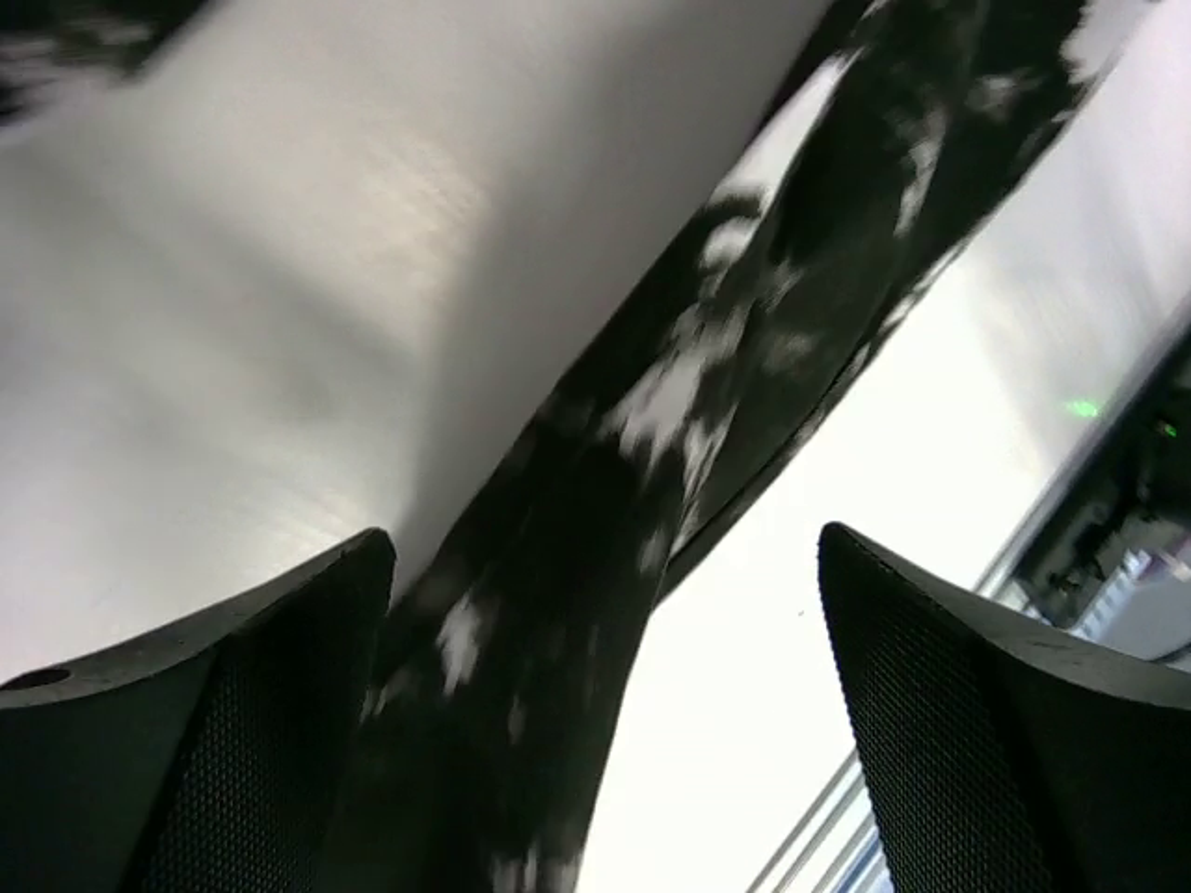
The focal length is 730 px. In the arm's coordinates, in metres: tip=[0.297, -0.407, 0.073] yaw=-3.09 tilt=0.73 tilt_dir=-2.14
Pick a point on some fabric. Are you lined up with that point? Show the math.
Fabric: pixel (577, 549)
Going straight down, the gripper lands at: (507, 468)
Offset right in the image ≈ 0.010 m
Offset up in the image ≈ -0.017 m
Image right, in the arm's axes = (cos(yaw), sin(yaw)) = (cos(-3.09), sin(-3.09)) = (-0.999, -0.052)
Image up, in the arm's axes = (-sin(yaw), cos(yaw)) = (0.052, -0.999)
Move = offset right · image right + offset up · image up = 0.010 · (-0.999, -0.052) + (-0.017) · (0.052, -0.999) = (-0.011, 0.016) m
New position = tip + move = (0.297, -0.407) + (-0.011, 0.016) = (0.286, -0.391) m
Length of the move = √((-0.011)² + 0.016²) = 0.019 m
Lined up (within 0.02 m)? 0.019 < 0.02, so yes
